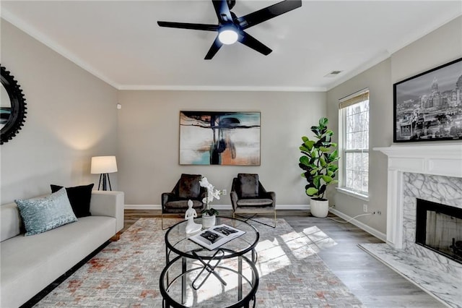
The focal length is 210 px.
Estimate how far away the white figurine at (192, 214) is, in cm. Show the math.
Opposite edges: (190, 199), (191, 233)
Physical size ~ 38.9 cm
Size in the image = sqrt((191 - 190)**2 + (233 - 199)**2) = 34 px
Distance = focal length * physical size / size in the image = 210 * 38.9 / 34 = 240.3 cm
